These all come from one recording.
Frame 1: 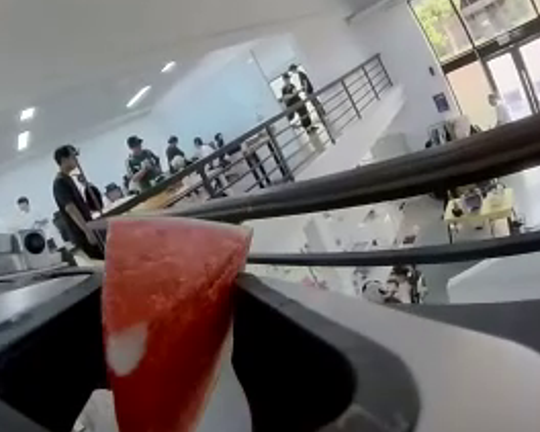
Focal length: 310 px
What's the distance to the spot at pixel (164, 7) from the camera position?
Around 2.59 m.

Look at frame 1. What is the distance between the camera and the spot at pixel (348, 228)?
About 4.57 m.

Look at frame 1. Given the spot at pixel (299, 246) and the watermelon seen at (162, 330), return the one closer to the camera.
Looks like the watermelon seen at (162, 330).

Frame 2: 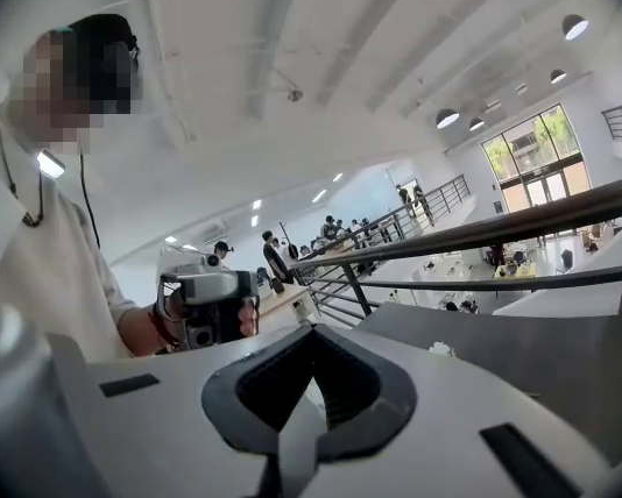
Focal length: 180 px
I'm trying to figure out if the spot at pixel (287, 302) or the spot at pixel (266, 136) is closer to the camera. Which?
The spot at pixel (287, 302) is in front.

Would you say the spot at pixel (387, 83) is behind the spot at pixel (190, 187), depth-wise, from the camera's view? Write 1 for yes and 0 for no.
1

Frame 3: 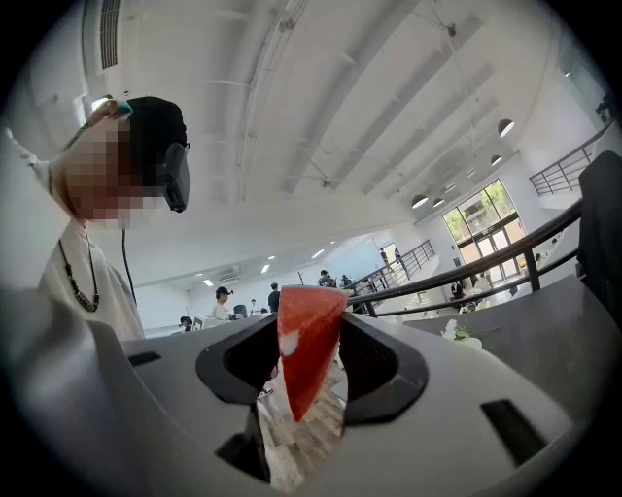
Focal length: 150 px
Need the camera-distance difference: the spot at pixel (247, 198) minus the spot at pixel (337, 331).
2.57 m farther.

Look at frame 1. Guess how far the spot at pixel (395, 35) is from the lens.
Its depth is about 5.30 m.

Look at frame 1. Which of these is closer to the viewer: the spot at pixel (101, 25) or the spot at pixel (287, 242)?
The spot at pixel (101, 25) is closer to the camera.

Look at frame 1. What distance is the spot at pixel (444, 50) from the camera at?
The depth is 5.17 m.

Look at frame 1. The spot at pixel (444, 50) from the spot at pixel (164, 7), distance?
About 5.15 m.

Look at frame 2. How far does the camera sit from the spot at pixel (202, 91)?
Roughly 1.43 m from the viewpoint.

